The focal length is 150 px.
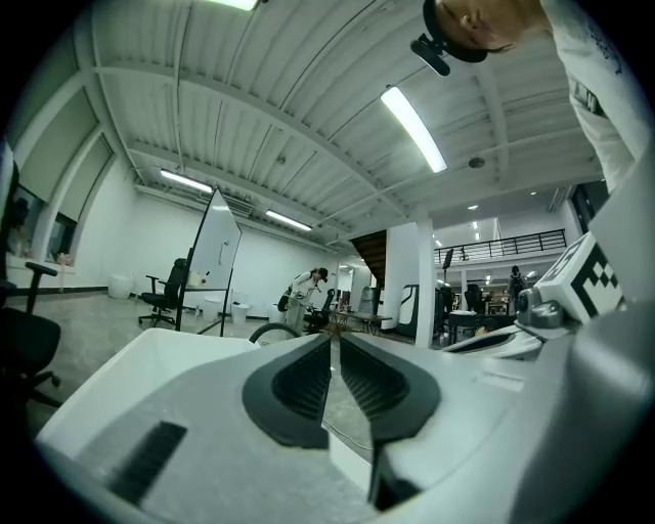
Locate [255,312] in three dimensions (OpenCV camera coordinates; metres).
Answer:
(-2.114, 1.454, 3.884)

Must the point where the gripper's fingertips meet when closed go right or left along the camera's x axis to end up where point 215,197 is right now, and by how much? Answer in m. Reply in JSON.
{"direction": "left", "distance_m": 1.013}

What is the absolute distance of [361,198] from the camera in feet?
9.69

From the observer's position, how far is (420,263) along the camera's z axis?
2.52m

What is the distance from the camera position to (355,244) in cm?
462.2

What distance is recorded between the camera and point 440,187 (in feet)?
7.35

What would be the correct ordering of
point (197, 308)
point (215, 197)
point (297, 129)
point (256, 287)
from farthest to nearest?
point (256, 287) → point (197, 308) → point (297, 129) → point (215, 197)

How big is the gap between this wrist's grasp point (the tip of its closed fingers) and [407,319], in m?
3.34

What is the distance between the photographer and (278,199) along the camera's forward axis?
119.93 inches

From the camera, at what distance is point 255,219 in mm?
3963

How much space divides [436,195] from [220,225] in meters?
3.38

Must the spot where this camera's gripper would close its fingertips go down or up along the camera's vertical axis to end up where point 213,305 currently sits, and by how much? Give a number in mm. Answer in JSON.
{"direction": "down", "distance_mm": 928}

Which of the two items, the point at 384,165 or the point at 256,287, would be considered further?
the point at 256,287

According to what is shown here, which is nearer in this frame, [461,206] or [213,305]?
[461,206]

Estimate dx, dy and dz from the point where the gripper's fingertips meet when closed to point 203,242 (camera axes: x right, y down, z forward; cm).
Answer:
(-107.1, -20.1, 94.6)

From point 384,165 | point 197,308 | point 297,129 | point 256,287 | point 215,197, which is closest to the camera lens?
point 215,197

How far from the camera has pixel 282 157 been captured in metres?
2.11

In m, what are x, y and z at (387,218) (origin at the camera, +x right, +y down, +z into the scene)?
(1.233, -0.930, 3.297)

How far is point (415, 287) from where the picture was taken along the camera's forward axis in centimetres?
294.3

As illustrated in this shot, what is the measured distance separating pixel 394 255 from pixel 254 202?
3518 mm

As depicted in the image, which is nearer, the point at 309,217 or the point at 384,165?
the point at 384,165

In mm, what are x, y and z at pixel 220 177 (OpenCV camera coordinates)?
(-2094, -1549, 2334)

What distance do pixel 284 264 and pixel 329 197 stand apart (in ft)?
8.21

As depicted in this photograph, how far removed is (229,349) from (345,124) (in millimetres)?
2444

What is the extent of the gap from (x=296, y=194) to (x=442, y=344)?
3.91m

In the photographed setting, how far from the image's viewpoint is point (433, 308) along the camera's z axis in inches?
88.58

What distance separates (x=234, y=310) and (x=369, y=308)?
3549 millimetres
